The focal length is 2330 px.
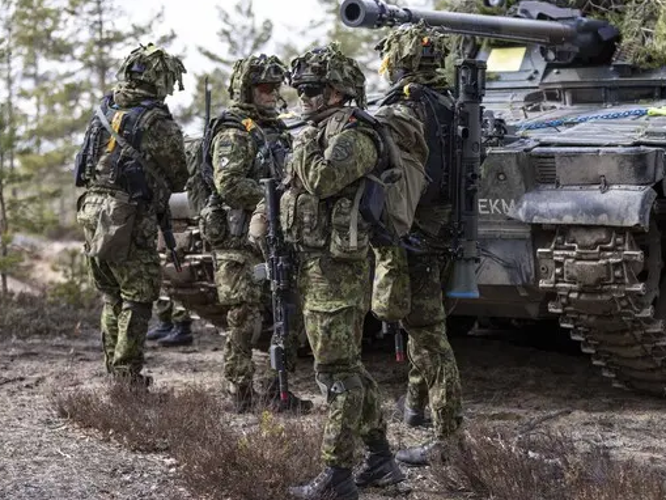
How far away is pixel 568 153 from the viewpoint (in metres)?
13.6

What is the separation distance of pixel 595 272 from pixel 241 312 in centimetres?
226

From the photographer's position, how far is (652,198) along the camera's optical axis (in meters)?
13.1

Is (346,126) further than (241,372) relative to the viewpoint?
No

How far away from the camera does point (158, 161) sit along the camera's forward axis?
14.2 m

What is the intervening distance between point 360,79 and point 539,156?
3.69m

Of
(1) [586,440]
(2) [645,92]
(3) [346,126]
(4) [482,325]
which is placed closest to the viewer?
(3) [346,126]

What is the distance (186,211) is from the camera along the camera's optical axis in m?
17.4

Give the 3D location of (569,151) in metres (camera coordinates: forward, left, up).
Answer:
(13.61, -1.39, 0.58)

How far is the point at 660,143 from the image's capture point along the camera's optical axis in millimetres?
13518

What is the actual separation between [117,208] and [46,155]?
70.7ft

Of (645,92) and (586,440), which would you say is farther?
(645,92)

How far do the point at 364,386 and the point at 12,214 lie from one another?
1529 cm

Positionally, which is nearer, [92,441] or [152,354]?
[92,441]

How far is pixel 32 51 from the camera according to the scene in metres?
35.0

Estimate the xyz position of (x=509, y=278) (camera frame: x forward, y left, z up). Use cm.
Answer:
(1449, -110, -18)

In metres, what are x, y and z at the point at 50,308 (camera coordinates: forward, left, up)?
(23.83, 2.89, -0.60)

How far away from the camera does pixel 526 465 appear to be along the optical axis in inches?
405

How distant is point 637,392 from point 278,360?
5.74 m

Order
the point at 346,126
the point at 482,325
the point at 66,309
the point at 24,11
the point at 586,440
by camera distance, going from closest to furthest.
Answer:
the point at 346,126 → the point at 586,440 → the point at 482,325 → the point at 66,309 → the point at 24,11

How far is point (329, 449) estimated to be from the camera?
10032 mm

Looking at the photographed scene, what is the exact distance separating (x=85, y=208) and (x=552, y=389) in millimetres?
3769

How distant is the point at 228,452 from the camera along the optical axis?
10434mm
